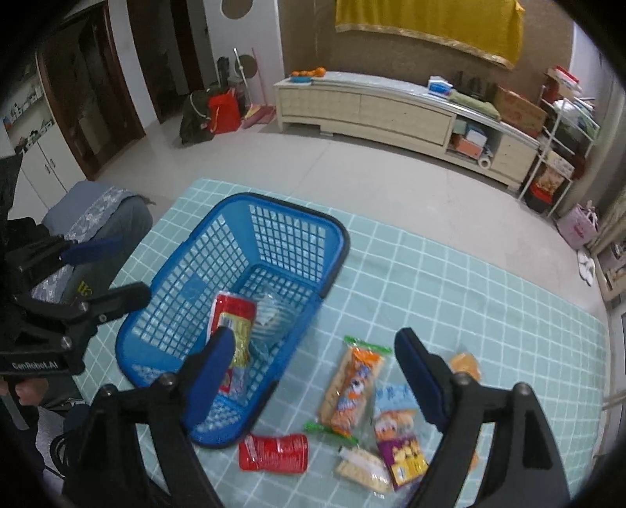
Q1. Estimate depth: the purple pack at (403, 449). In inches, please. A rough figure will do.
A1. about 8 in

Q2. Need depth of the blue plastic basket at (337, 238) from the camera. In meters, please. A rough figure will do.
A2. about 0.26 m

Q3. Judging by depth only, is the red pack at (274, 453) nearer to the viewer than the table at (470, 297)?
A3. yes

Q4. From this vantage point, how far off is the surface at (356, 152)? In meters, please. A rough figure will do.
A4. about 1.33 m

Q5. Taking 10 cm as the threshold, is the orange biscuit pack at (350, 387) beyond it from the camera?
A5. yes

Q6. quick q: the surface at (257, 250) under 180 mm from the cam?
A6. no

